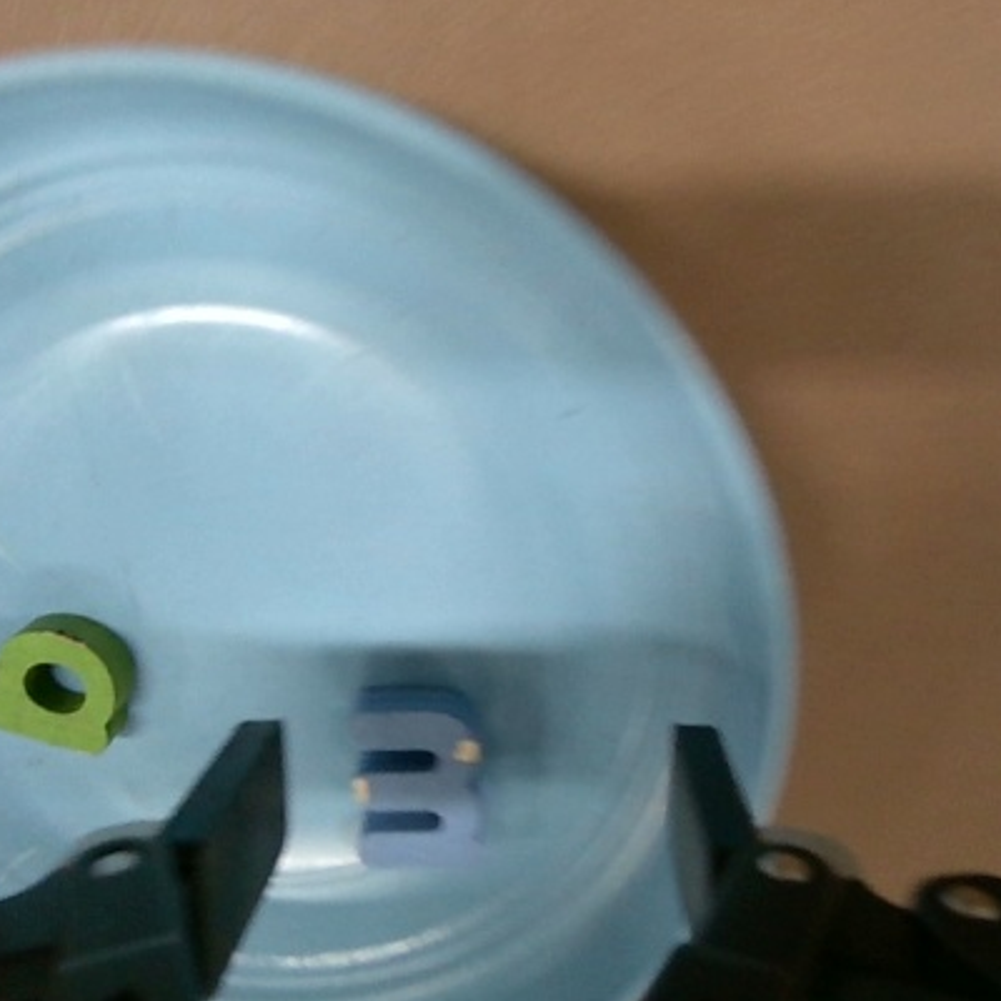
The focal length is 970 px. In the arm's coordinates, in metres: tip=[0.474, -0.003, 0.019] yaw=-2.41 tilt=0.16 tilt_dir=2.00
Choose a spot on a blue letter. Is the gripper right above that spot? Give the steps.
Blue letter: at (416, 772)
Going straight down, the gripper lands at: (483, 757)
Error right in the picture ≈ -0.012 m
Error up in the picture ≈ -0.003 m
Picture right, in the arm's axes = (cos(yaw), sin(yaw)) = (cos(-2.41), sin(-2.41)) = (-0.744, -0.668)
Picture up, in the arm's axes = (-sin(yaw), cos(yaw)) = (0.668, -0.744)
Move = error right · picture right + error up · picture up = -0.012 · (-0.744, -0.668) + (-0.003) · (0.668, -0.744) = (0.007, 0.010) m
Goal = tip + move = (0.474, -0.003) + (0.007, 0.010) = (0.481, 0.007) m
Distance to move = √(0.007² + 0.010²) = 0.012 m
Lined up (within 0.02 m)? 0.012 < 0.02, so yes
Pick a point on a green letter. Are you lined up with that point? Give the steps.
Green letter: at (43, 681)
Going straight down, the gripper lands at: (483, 757)
Error right in the picture ≈ -0.083 m
Error up in the picture ≈ 0.013 m
Picture right, in the arm's axes = (cos(yaw), sin(yaw)) = (cos(-2.41), sin(-2.41)) = (-0.744, -0.668)
Picture up, in the arm's axes = (-sin(yaw), cos(yaw)) = (0.668, -0.744)
Move = error right · picture right + error up · picture up = -0.083 · (-0.744, -0.668) + 0.013 · (0.668, -0.744) = (0.070, 0.046) m
Goal = tip + move = (0.474, -0.003) + (0.070, 0.046) = (0.544, 0.043) m
Distance to move = √(0.070² + 0.046²) = 0.084 m
Lined up (within 0.02 m)? 0.084 ≥ 0.02, so no
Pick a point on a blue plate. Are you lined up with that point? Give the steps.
Blue plate: at (554, 326)
Going straight down, the gripper lands at: (483, 757)
Error right in the picture ≈ 0.014 m
Error up in the picture ≈ 0.079 m
Picture right, in the arm's axes = (cos(yaw), sin(yaw)) = (cos(-2.41), sin(-2.41)) = (-0.744, -0.668)
Picture up, in the arm's axes = (-sin(yaw), cos(yaw)) = (0.668, -0.744)
Move = error right · picture right + error up · picture up = 0.014 · (-0.744, -0.668) + 0.079 · (0.668, -0.744) = (0.042, -0.068) m
Goal = tip + move = (0.474, -0.003) + (0.042, -0.068) = (0.516, -0.071) m
Distance to move = √(0.042² + (-0.068)²) = 0.080 m
Lined up (within 0.02 m)? 0.080 ≥ 0.02, so no
